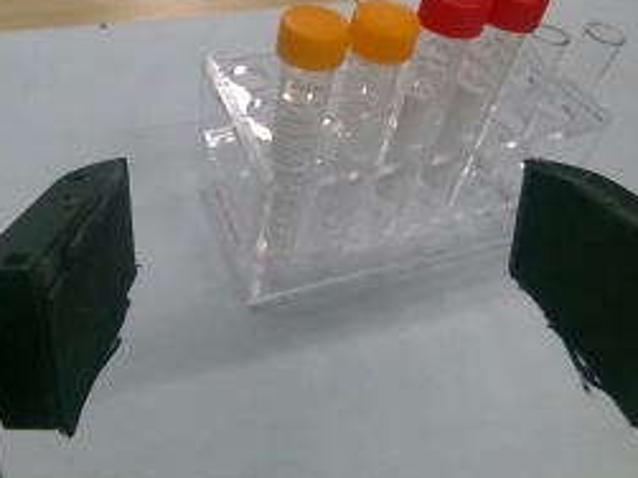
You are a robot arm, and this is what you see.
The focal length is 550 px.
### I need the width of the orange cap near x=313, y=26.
0.020 metres.

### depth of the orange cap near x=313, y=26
0.159 metres.

